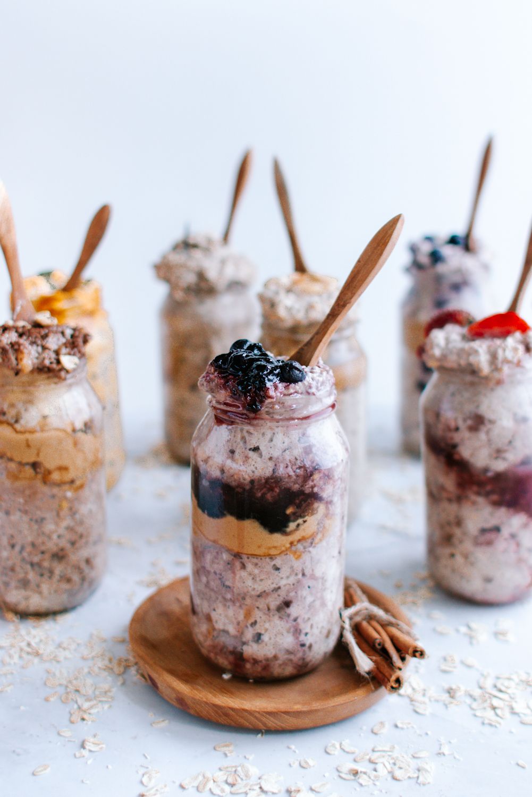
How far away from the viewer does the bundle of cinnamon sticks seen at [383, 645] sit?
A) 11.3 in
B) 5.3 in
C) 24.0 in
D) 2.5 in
C) 24.0 in
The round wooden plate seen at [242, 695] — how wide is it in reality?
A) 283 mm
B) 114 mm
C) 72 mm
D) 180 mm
B) 114 mm
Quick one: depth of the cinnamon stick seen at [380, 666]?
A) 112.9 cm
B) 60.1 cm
B) 60.1 cm
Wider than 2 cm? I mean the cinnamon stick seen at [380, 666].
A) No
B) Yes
A) No
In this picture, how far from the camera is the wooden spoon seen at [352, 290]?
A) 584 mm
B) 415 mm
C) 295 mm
A) 584 mm
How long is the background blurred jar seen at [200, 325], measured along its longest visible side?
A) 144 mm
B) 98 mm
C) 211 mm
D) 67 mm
A) 144 mm
